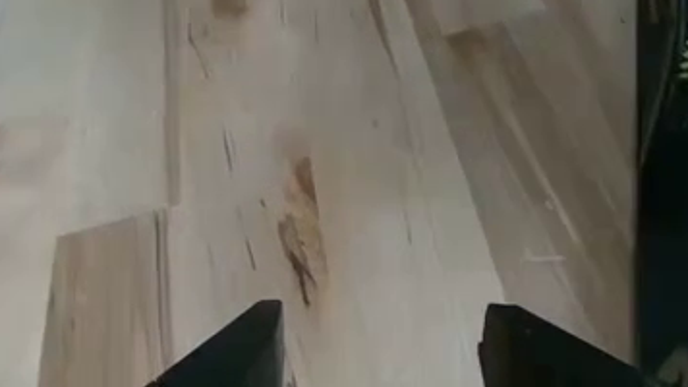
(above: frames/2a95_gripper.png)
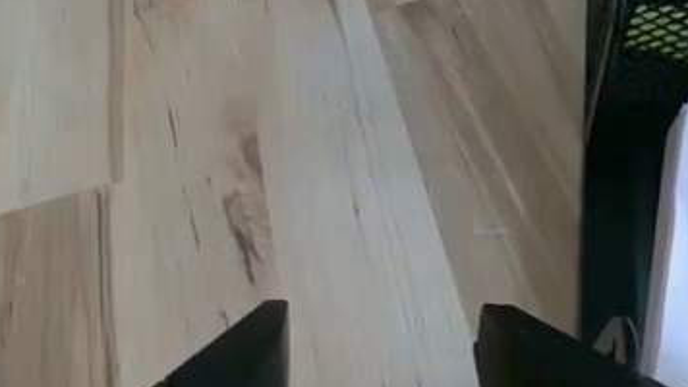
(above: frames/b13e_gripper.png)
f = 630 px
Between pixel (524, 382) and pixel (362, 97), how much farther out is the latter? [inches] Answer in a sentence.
My estimate is 4.4 in.
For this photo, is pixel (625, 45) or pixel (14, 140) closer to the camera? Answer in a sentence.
I'd say pixel (625, 45).
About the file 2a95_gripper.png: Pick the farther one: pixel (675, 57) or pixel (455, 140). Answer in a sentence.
Pixel (455, 140) is farther.
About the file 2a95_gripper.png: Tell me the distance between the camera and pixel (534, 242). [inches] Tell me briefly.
Depth: 6.6 in.
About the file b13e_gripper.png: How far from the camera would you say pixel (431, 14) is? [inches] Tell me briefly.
8.3 in or so.
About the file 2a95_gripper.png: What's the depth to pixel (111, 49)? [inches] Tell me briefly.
Estimated at 10.1 in.
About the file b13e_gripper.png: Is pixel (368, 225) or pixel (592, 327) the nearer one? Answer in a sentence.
Pixel (592, 327) is nearer.
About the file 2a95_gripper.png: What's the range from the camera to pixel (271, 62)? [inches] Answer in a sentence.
It's roughly 9.1 in from the lens.
